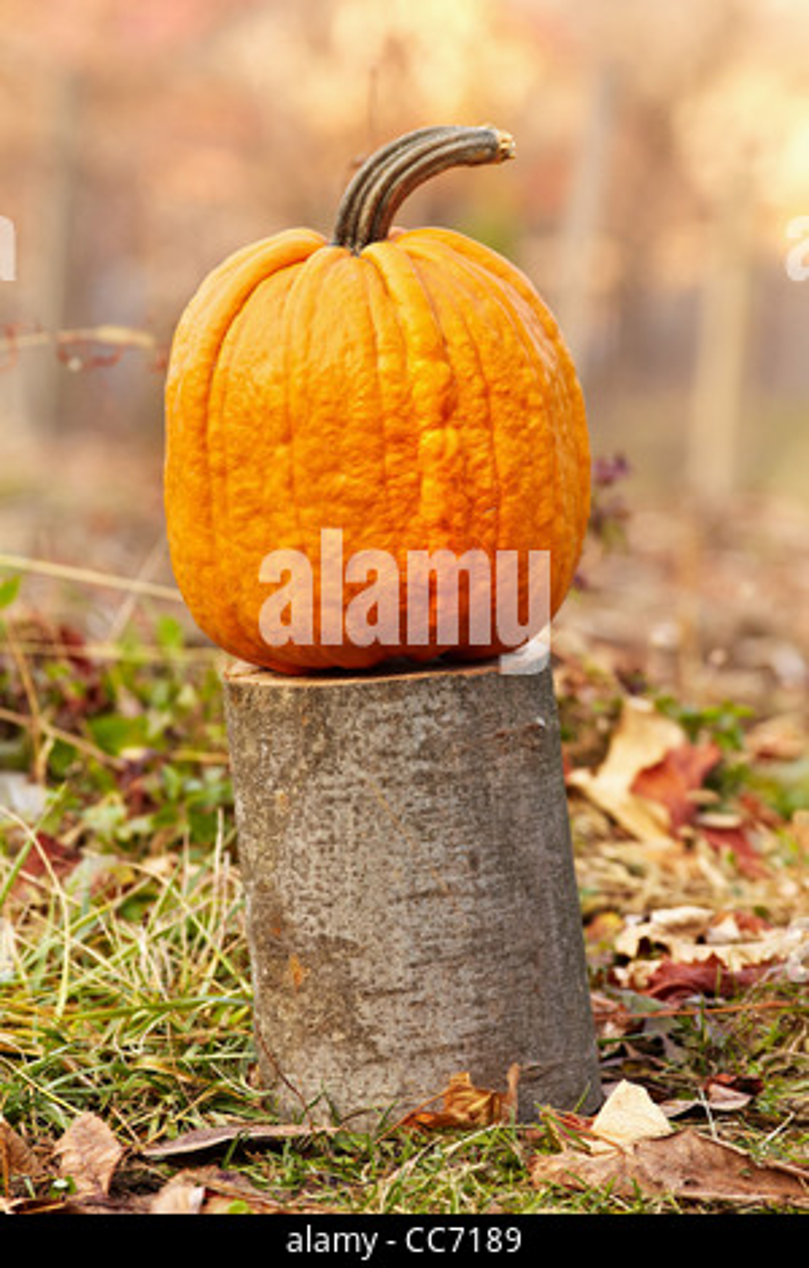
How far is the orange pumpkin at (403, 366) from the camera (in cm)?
194.9
